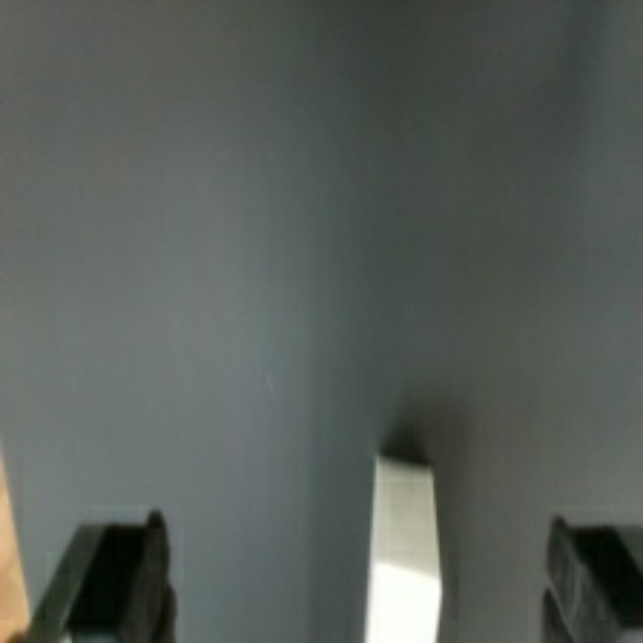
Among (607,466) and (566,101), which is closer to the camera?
(566,101)

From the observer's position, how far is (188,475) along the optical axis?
0.184 m

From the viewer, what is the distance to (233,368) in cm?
16.9

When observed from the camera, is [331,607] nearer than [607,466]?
No

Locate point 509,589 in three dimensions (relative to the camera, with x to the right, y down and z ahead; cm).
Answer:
(7.1, 6.0, 17.7)

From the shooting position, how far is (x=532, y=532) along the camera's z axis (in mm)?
169

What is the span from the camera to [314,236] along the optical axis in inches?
5.98

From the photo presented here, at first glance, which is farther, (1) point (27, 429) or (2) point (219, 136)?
(1) point (27, 429)

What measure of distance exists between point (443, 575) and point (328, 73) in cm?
11.7

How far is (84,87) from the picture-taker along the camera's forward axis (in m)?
0.150

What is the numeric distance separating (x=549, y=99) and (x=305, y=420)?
0.100 meters

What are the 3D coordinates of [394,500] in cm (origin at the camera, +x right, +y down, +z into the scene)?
(2.5, 3.7, 16.4)

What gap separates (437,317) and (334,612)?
0.088m

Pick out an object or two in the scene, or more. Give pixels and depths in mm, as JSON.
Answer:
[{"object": "white post", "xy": [406, 546], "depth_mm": 154}]

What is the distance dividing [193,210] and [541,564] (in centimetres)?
14.7

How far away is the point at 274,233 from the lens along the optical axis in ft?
0.504

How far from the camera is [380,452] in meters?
0.169

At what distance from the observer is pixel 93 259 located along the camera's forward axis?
165 mm
